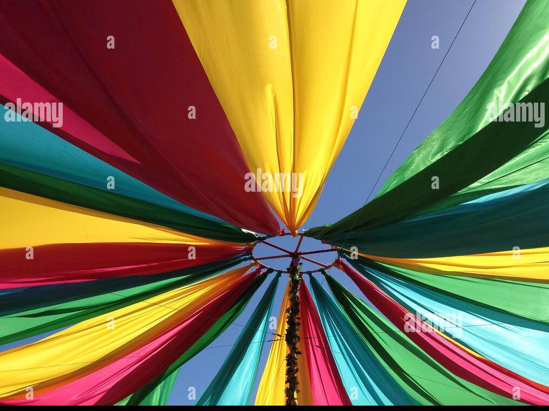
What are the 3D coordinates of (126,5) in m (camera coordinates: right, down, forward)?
(-0.64, -0.86, 2.16)

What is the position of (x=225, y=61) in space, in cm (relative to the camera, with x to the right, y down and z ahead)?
(-22, -66, 230)

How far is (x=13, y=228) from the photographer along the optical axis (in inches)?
109

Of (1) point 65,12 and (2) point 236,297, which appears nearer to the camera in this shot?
(1) point 65,12

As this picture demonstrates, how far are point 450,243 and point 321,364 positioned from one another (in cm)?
211

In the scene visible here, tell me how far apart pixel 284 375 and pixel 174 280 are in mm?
1804

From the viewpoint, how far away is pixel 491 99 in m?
2.46

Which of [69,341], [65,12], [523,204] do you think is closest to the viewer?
[65,12]

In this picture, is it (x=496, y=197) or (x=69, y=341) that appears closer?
(x=496, y=197)

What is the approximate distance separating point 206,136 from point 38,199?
40.1 inches

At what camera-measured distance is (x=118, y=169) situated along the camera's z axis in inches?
103

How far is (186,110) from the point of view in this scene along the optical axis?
238 cm

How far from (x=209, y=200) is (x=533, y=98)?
1.63 m

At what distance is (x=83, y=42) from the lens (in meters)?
2.18

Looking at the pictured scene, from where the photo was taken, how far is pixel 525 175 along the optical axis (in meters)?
2.58

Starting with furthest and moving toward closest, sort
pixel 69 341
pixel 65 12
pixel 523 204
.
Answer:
pixel 69 341 > pixel 523 204 > pixel 65 12

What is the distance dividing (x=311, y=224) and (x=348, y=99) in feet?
3.13

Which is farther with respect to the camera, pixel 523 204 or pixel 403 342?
pixel 403 342

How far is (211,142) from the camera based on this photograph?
8.07 feet

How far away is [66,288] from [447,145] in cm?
237

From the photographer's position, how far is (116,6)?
214cm

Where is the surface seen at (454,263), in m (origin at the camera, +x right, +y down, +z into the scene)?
(1.12, 0.37, 3.13)

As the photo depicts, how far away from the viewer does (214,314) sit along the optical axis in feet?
12.1
